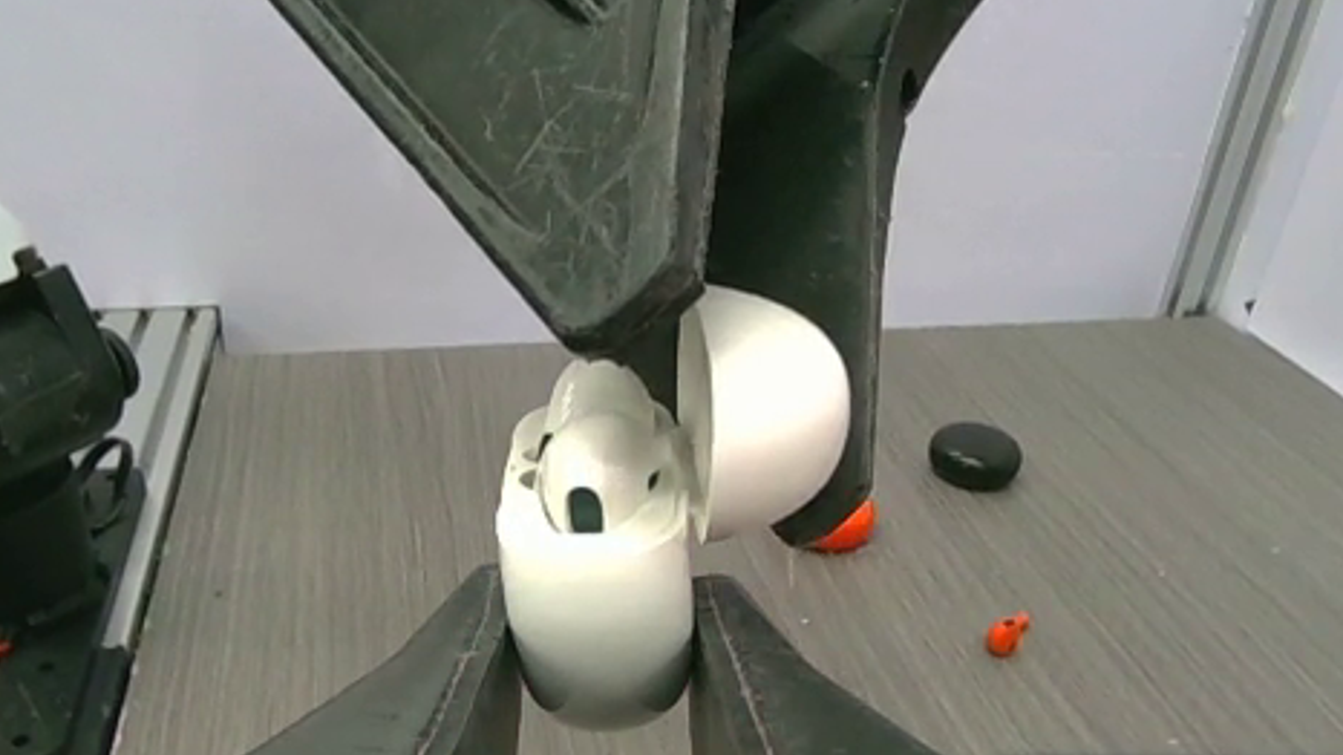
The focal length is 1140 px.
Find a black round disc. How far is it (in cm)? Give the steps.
Location: (972, 456)
Opposite edges: (928, 447), (1019, 465)
Apparent size = sqrt((1019 - 928)^2 + (465 - 447)^2) = 93 px
True size: about 4.7 cm
Depth = focal length * true size / apparent size = 1140 * 4.7 / 93 = 57.6 cm
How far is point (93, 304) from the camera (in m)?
0.730
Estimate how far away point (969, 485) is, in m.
0.601
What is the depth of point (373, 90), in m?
0.117
